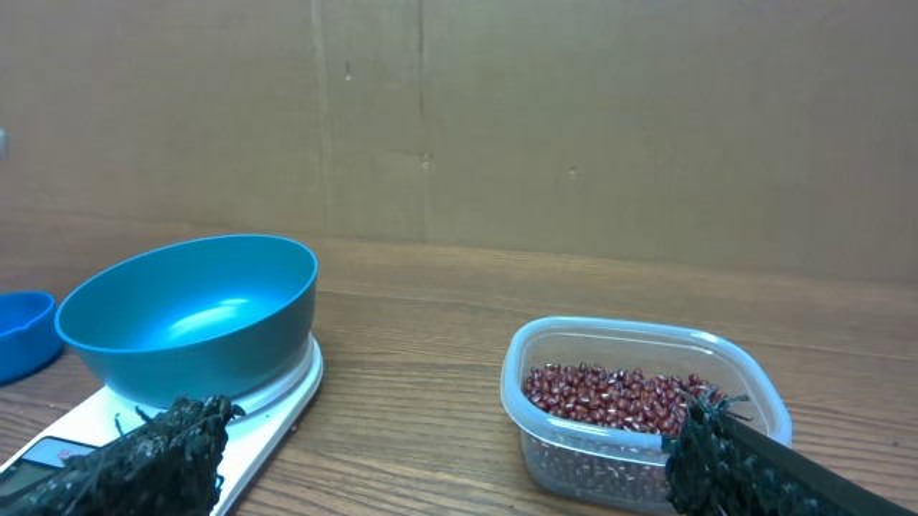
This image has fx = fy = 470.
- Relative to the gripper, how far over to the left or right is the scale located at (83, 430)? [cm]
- left 25 cm
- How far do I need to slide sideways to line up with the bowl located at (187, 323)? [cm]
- left 23 cm
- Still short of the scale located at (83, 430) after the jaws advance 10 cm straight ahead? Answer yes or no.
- yes
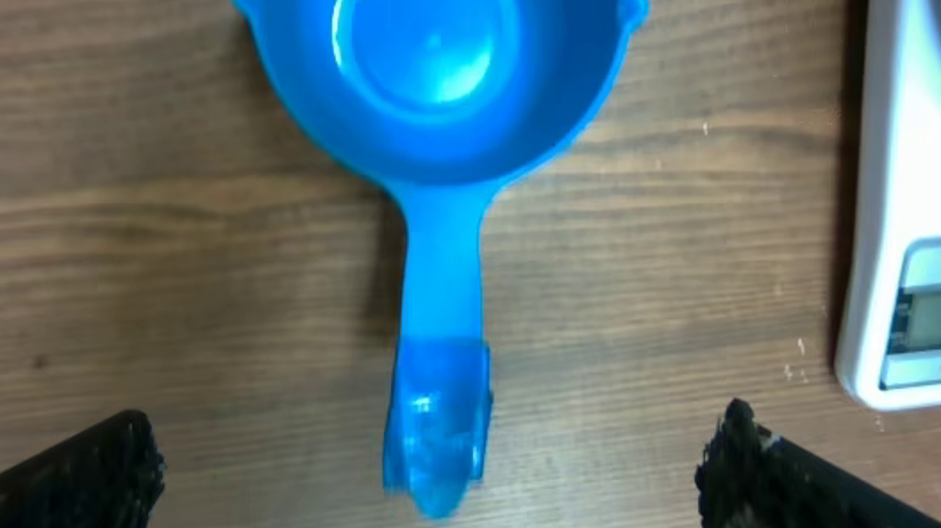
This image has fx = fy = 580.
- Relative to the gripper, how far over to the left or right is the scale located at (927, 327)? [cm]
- right 16 cm
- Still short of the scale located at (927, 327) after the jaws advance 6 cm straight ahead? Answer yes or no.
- yes
